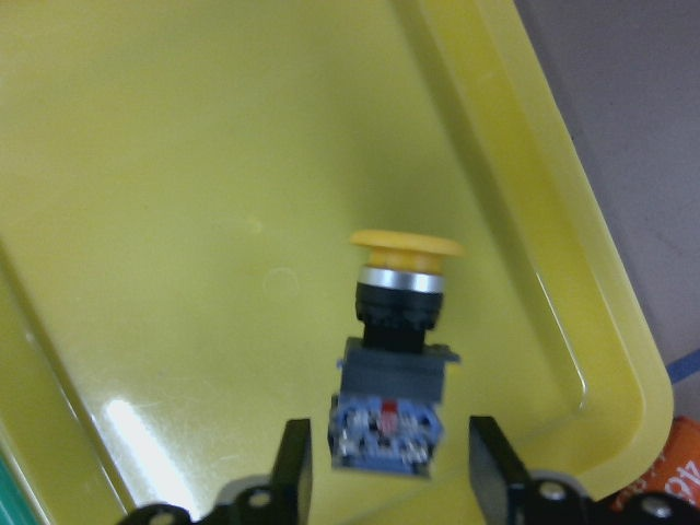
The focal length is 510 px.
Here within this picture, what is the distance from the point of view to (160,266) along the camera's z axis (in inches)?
8.79

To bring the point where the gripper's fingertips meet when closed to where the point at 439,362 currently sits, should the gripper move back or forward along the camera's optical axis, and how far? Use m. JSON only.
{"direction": "forward", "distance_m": 0.025}

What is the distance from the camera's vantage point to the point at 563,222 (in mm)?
206

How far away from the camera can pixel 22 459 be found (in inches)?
7.82

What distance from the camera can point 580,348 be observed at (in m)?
0.23

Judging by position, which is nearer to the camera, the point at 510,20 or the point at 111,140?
the point at 510,20

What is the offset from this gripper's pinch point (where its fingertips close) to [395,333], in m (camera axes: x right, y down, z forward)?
(0.004, -0.031, 0.029)

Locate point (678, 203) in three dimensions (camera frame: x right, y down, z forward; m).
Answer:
(0.152, -0.027, 0.236)

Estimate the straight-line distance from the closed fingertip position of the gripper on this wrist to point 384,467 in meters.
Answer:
0.02

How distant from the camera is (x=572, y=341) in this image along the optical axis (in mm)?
230

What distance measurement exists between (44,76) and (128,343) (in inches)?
4.75

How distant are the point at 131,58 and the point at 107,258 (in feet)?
0.28

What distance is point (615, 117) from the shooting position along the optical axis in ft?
0.76

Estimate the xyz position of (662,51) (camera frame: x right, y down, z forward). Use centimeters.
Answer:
(14.2, -9.6, 23.1)

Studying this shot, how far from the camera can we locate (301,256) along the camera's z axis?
8.90 inches

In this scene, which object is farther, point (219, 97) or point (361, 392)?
point (219, 97)

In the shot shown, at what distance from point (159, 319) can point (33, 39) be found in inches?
5.16

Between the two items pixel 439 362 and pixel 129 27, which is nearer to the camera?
pixel 439 362

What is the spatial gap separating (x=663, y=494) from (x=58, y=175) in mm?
239

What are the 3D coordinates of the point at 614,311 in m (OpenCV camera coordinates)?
(0.105, 0.019, 0.203)

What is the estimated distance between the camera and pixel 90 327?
0.732ft

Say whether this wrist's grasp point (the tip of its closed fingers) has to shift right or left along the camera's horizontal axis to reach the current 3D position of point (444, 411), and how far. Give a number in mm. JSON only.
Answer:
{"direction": "right", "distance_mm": 31}

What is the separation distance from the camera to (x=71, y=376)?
0.22m

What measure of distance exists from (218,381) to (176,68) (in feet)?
0.45

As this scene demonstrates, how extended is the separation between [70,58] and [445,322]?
0.655ft
